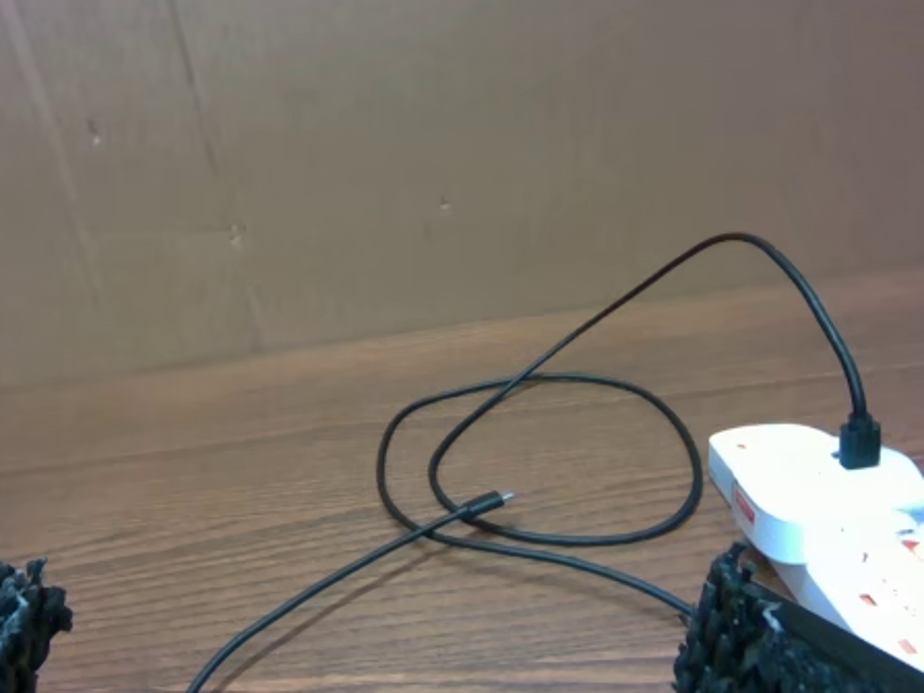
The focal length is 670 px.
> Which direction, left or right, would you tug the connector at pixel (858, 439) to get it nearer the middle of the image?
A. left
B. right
A. left
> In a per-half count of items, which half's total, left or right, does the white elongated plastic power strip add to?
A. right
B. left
A. right
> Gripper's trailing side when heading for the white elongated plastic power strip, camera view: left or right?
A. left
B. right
A. left
